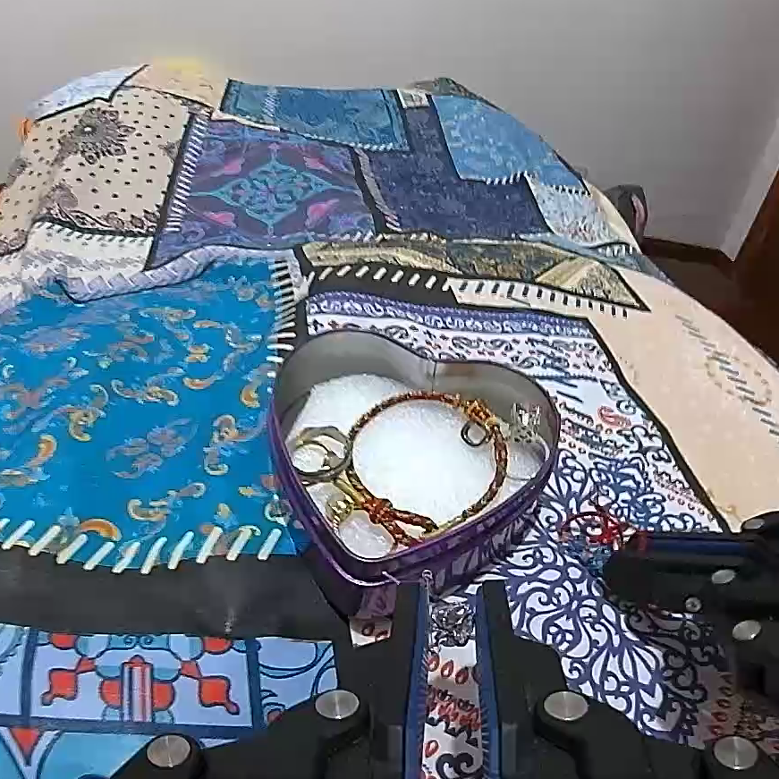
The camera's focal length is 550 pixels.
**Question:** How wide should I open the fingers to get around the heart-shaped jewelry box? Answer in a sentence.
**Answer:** The real width of the heart-shaped jewelry box is roughly 83 millimeters.

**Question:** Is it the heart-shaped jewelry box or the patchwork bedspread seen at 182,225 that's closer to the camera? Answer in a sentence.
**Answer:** Of the heart-shaped jewelry box and the patchwork bedspread seen at 182,225, the one in front from the camera's view is the heart-shaped jewelry box.

